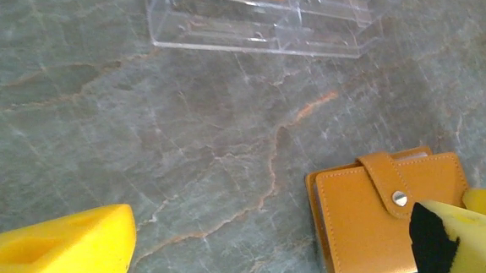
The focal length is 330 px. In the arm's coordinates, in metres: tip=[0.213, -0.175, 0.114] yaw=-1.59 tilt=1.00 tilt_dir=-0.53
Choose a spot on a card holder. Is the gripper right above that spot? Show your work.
Card holder: at (363, 200)
Going straight down, the gripper lands at: (151, 223)
Gap right in the image ≈ 0.133 m
Gap up in the image ≈ 0.014 m
Image right, in the arm's axes = (cos(yaw), sin(yaw)) = (cos(-1.59), sin(-1.59)) = (-0.019, -1.000)
Image up, in the arm's axes = (-sin(yaw), cos(yaw)) = (1.000, -0.019)
Move = gap right * image right + gap up * image up = 0.133 * (-0.019, -1.000) + 0.014 * (1.000, -0.019) = (0.011, -0.133) m
Goal = tip + move = (0.213, -0.175) + (0.011, -0.133) = (0.224, -0.308) m
Length of the move = sqrt(0.011^2 + (-0.133)^2) = 0.133 m
Lined up (within 0.02 m)? 0.133 >= 0.02, so no
